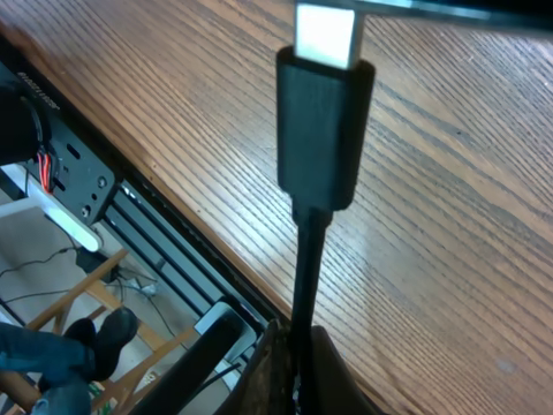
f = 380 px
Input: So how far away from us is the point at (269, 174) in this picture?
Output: It's roughly 28.5 cm from the lens.
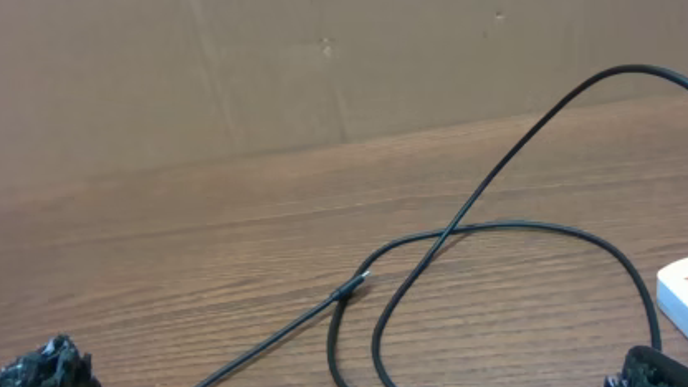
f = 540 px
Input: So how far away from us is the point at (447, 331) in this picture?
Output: It's roughly 34.1 cm from the lens.
